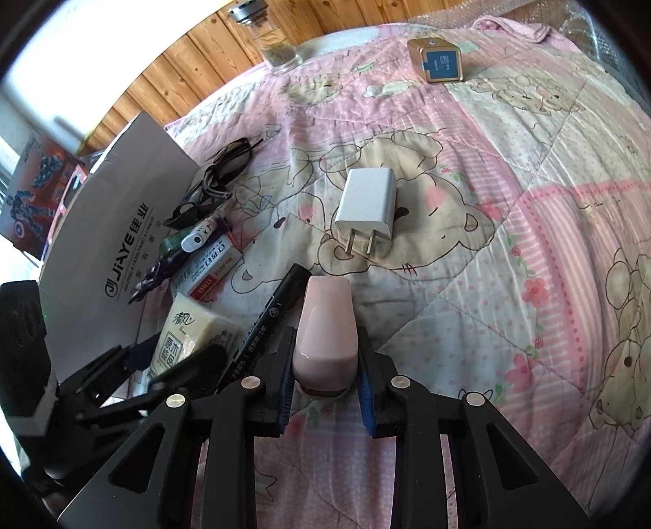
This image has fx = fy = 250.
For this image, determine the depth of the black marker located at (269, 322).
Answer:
139 mm.
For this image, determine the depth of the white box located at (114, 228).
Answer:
184 mm.
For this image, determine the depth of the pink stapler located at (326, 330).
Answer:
93 mm.
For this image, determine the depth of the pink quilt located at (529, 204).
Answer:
112 mm.
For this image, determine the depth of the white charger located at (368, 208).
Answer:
135 mm.
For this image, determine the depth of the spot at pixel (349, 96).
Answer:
233 mm.
